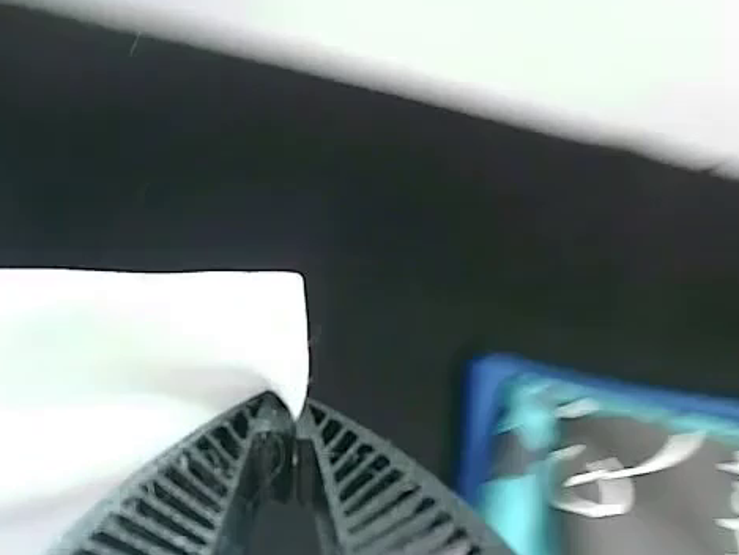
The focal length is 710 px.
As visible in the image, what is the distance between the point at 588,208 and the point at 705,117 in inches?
3.37

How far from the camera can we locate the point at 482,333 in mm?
342

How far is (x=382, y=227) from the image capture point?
0.356 meters

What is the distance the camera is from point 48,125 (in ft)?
1.161

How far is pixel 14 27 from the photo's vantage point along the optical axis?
0.374 metres

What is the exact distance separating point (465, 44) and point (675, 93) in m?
0.110

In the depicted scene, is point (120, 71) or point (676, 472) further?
point (120, 71)

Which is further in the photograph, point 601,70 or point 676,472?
point 601,70

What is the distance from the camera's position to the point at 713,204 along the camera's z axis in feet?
1.255

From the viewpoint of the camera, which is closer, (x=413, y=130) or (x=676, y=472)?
(x=676, y=472)

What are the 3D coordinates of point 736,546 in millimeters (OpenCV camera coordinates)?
(139, 102, 282)

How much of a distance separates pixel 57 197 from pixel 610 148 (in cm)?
28.3

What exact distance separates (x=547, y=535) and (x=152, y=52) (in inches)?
11.90

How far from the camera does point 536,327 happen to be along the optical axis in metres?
0.346

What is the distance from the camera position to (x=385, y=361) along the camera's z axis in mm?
331

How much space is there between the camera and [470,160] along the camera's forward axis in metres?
0.377

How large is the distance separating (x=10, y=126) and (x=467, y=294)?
24.2 centimetres

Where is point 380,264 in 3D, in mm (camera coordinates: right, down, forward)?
(5, -6, 349)

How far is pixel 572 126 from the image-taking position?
0.392 metres

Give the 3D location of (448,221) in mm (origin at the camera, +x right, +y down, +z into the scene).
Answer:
(39, -28, 362)

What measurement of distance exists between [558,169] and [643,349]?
0.329 ft
